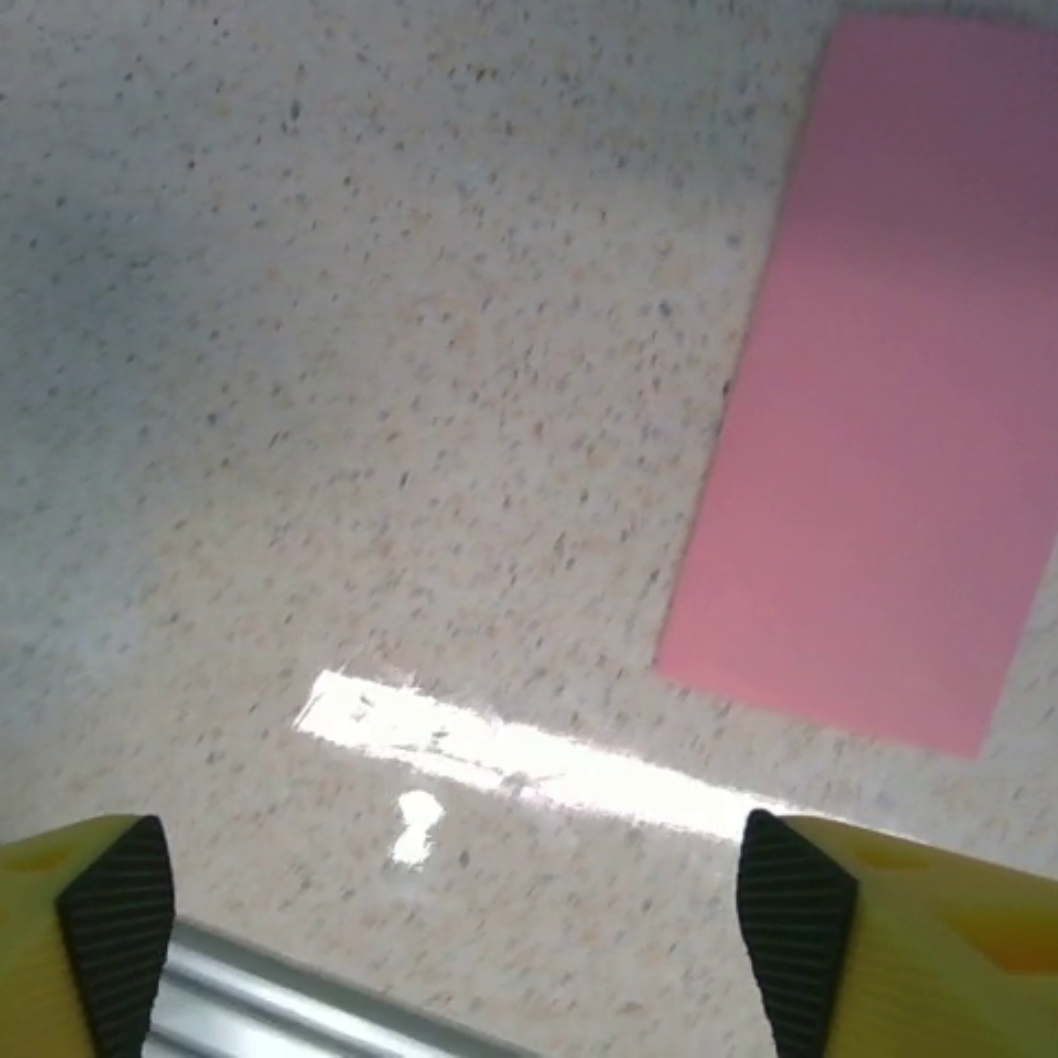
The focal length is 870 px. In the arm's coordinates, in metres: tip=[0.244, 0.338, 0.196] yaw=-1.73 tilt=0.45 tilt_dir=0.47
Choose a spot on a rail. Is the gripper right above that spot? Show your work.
Rail: at (309, 992)
Spot straight below the gripper: (617, 590)
Error right in the picture: about -0.113 m
Error up in the picture: about -0.157 m
Picture right, in the arm's axes = (cos(yaw), sin(yaw)) = (cos(-1.73), sin(-1.73)) = (-0.159, -0.987)
Picture up, in the arm's axes = (-sin(yaw), cos(yaw)) = (0.987, -0.159)
Move = error right * picture right + error up * picture up = -0.113 * (-0.159, -0.987) + (-0.157) * (0.987, -0.159) = (-0.137, 0.136) m
Goal = tip + move = (0.244, 0.338) + (-0.137, 0.136) = (0.107, 0.474) m
Distance to move = sqrt((-0.137)^2 + 0.136^2) = 0.193 m
Lined up (within 0.02 m)? 0.193 >= 0.02, so no
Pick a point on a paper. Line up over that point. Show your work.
Paper: at (918, 375)
Spot straight below the gripper: (617, 590)
Error right in the picture: about 0.083 m
Error up in the picture: about 0.063 m
Picture right, in the arm's axes = (cos(yaw), sin(yaw)) = (cos(-1.73), sin(-1.73)) = (-0.159, -0.987)
Picture up, in the arm's axes = (-sin(yaw), cos(yaw)) = (0.987, -0.159)
Move = error right * picture right + error up * picture up = 0.083 * (-0.159, -0.987) + 0.063 * (0.987, -0.159) = (0.049, -0.092) m
Goal = tip + move = (0.244, 0.338) + (0.049, -0.092) = (0.293, 0.246) m
Distance to move = sqrt(0.049^2 + (-0.092)^2) = 0.104 m
Already lined up (within 0.02 m)? 0.104 >= 0.02, so no
